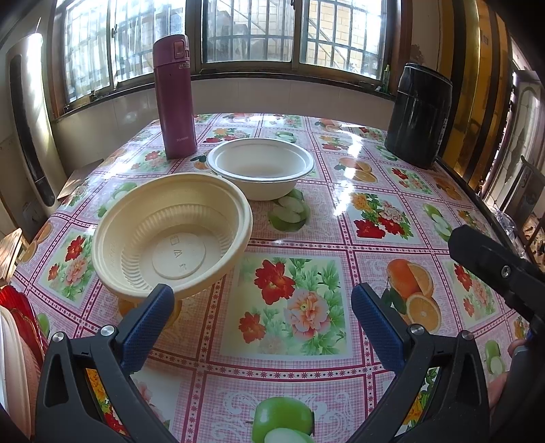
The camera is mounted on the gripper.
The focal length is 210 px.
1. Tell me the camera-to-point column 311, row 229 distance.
It's 221 mm away.
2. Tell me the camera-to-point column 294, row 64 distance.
It's 979 mm away.
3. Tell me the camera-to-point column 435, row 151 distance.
It's 352 mm away.
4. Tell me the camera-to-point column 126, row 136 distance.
It's 1172 mm away.
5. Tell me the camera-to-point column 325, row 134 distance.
It's 460 mm away.
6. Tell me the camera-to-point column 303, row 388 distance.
It's 109 mm away.
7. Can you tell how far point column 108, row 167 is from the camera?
Roughly 319 mm.
